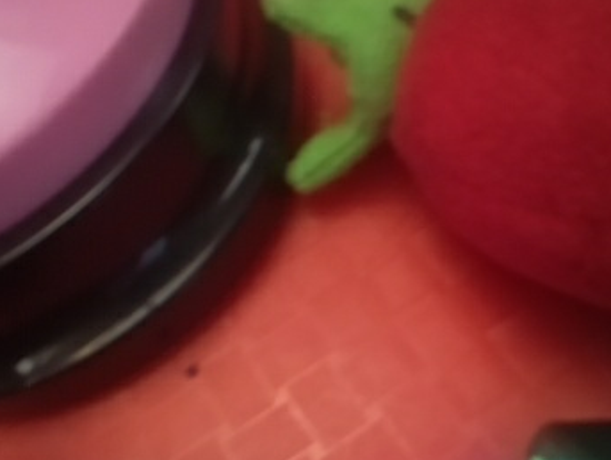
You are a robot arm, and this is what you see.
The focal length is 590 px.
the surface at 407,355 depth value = 73 mm
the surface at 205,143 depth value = 71 mm
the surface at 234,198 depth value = 74 mm
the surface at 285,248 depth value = 83 mm
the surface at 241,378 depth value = 76 mm
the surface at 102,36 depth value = 61 mm
